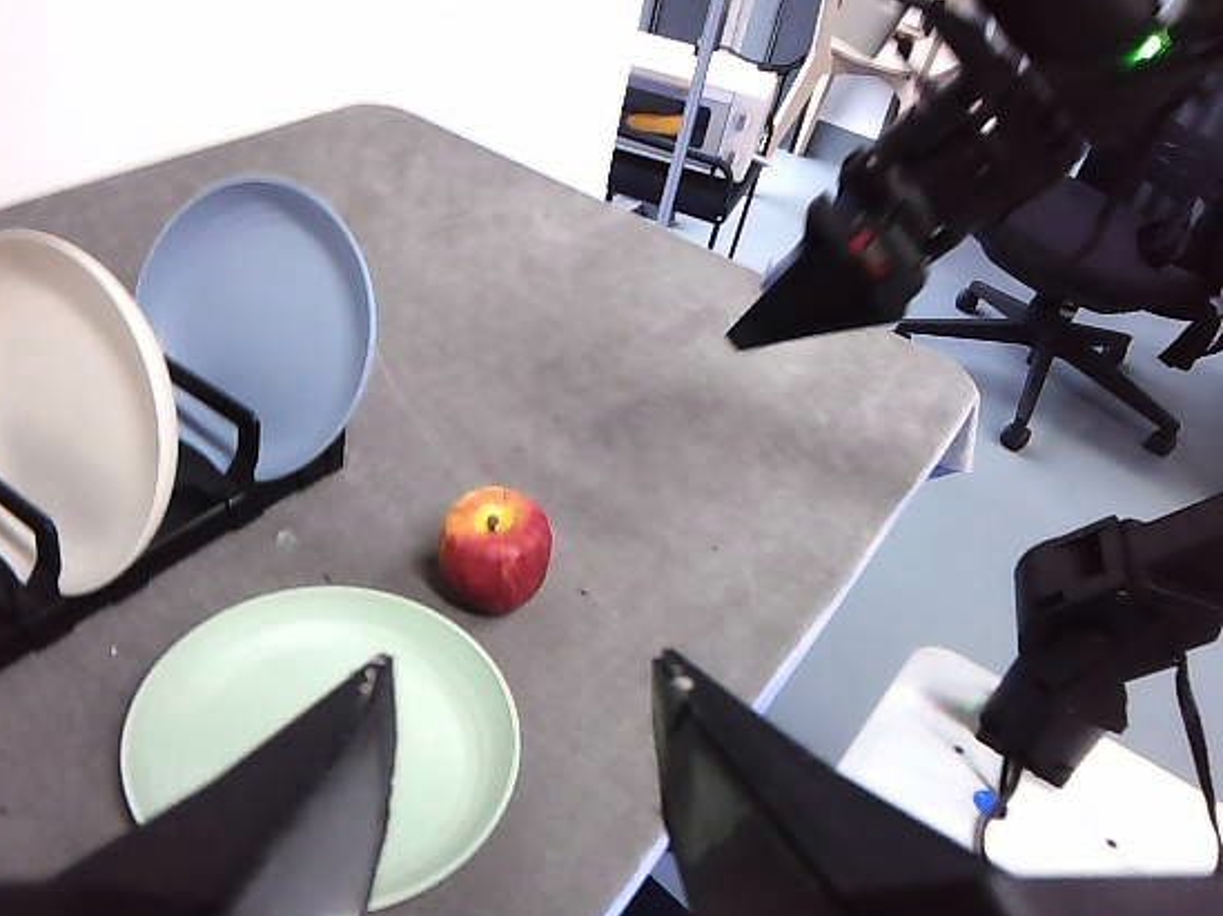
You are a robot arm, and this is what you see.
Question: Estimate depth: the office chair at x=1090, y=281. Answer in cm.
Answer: 220 centimeters

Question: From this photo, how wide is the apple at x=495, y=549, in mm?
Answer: 69 millimeters

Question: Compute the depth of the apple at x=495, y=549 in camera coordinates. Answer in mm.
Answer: 594 millimeters

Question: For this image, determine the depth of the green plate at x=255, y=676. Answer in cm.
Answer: 57 centimeters

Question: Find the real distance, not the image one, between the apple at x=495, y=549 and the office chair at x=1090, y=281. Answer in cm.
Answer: 208 centimeters

